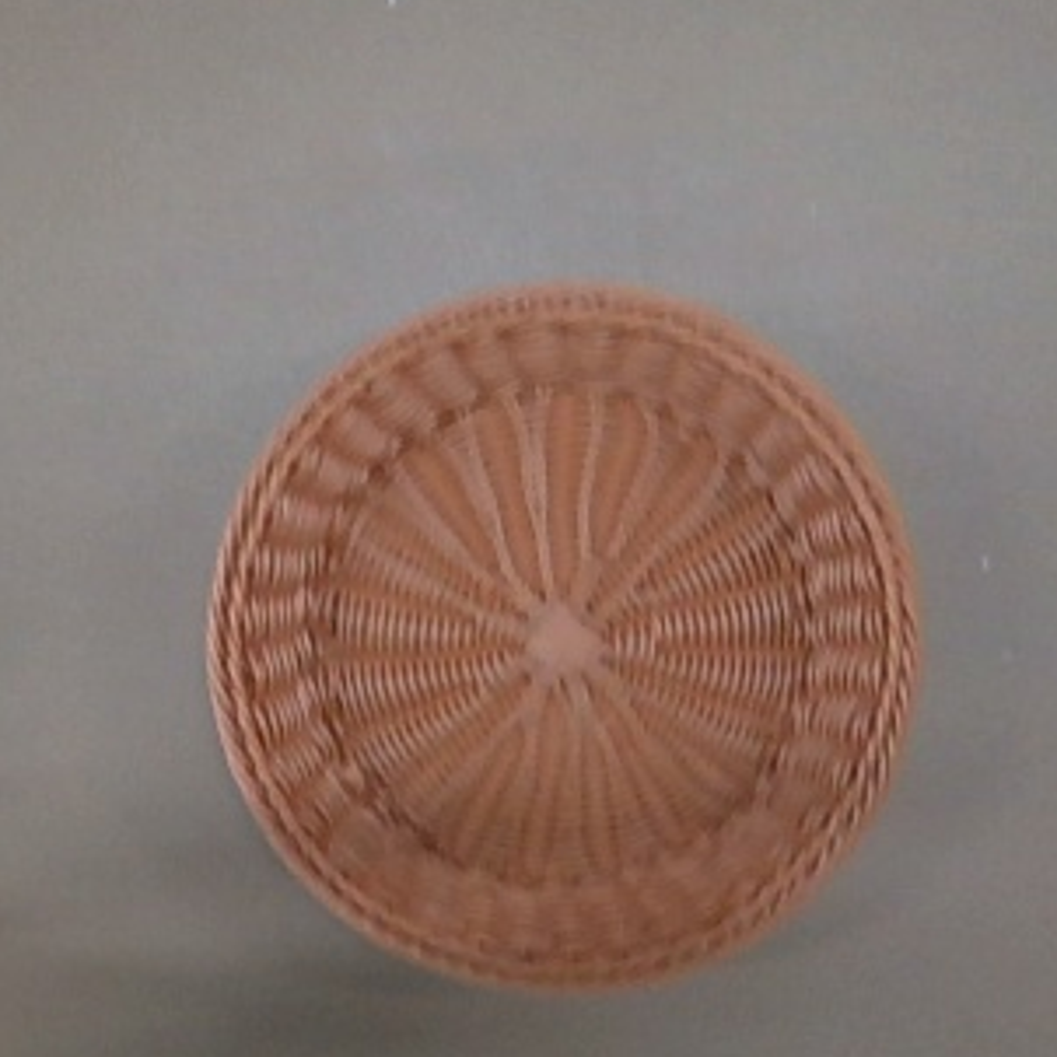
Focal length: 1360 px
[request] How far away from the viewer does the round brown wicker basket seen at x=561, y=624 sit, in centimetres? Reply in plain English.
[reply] The round brown wicker basket seen at x=561, y=624 appears at a camera distance of 60.3 cm.
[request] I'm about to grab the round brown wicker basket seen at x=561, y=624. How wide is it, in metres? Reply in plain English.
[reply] From the image, the width of the round brown wicker basket seen at x=561, y=624 is estimated at 0.290 m.
